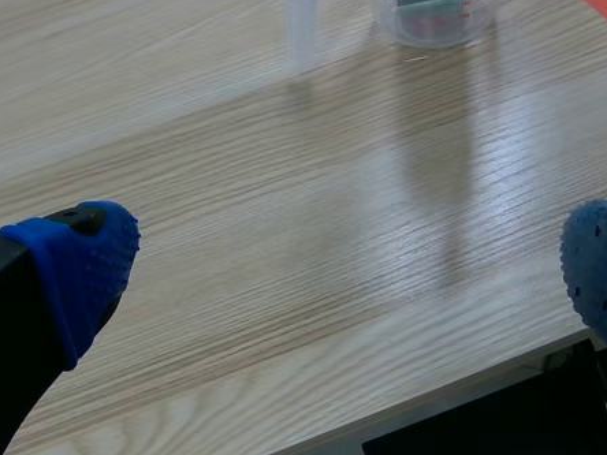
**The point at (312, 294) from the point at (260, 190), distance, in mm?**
69mm

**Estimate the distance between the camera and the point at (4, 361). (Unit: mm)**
77mm

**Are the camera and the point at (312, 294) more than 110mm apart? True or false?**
True

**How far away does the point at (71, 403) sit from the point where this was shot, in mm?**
242mm

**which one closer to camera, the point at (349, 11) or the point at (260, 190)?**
The point at (260, 190)

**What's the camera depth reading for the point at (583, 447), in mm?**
395mm

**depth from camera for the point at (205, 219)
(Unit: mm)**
283mm

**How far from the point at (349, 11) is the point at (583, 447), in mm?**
354mm

